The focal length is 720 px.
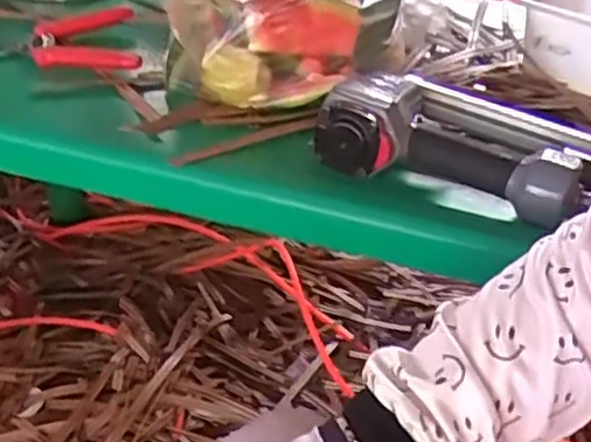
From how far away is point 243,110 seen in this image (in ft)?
2.084

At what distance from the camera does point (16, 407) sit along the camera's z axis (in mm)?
955

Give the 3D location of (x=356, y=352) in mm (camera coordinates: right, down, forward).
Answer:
(94, 202, 1096)

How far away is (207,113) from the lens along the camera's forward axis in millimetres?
627

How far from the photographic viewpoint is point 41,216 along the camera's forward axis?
1339 mm

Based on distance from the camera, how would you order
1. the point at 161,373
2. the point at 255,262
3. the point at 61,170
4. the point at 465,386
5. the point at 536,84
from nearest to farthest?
the point at 465,386, the point at 61,170, the point at 536,84, the point at 161,373, the point at 255,262

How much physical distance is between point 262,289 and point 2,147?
0.641 meters

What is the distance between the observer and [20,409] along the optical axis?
955mm

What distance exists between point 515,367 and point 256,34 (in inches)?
14.97

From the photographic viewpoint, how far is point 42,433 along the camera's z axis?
0.892 meters

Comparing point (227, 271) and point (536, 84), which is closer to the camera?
point (536, 84)

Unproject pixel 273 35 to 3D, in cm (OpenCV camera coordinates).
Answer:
(-1.6, -14.9, 59.9)

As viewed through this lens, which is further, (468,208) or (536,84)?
(536,84)

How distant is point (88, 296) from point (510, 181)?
32.20 inches

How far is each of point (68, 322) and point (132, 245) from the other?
0.262 meters

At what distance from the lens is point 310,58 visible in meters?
0.625

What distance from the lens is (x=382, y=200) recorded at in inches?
22.03

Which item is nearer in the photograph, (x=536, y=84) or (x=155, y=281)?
(x=536, y=84)

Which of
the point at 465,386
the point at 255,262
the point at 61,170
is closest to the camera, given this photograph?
the point at 465,386

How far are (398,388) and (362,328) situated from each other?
80.9 cm

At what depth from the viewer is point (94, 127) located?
0.613m

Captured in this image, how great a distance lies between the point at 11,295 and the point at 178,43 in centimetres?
68.8

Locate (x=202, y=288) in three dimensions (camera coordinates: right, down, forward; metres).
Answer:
(-0.152, 0.113, 1.209)
